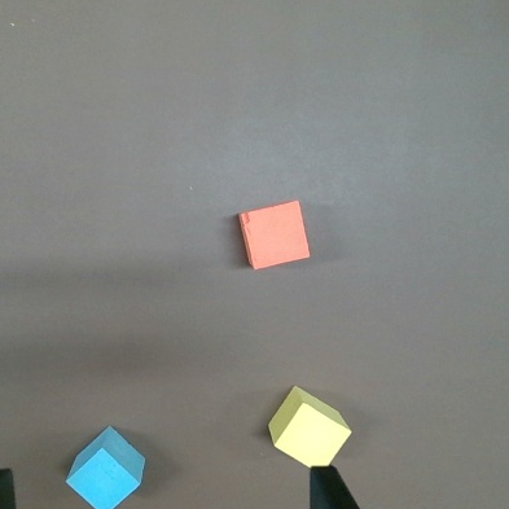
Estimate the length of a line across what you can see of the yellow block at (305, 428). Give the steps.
True size: about 7.8 cm
Opposite edges: (278, 410), (339, 450)
Size in pixels = sqrt((339 - 278)^2 + (450 - 410)^2) = 73 px
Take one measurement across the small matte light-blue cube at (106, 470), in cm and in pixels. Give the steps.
True size: about 7.6 cm
Opposite edges: (82, 496), (131, 446)
Size in pixels = sqrt((131 - 82)^2 + (496 - 446)^2) = 70 px
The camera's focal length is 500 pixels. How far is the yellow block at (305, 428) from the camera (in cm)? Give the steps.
Distance = focal length * true size / size in pixels = 500 * 7.8 / 73 = 53.4 cm
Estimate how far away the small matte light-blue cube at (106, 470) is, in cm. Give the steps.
Distance = focal length * true size / size in pixels = 500 * 7.6 / 70 = 54.3 cm
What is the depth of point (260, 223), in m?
0.51
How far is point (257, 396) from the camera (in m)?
0.60
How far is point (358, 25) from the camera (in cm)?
53.8
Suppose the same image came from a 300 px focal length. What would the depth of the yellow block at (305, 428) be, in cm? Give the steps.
Distance = focal length * true size / size in pixels = 300 * 7.8 / 73 = 32.1 cm
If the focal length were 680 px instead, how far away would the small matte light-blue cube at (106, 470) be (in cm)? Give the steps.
Distance = focal length * true size / size in pixels = 680 * 7.6 / 70 = 73.8 cm
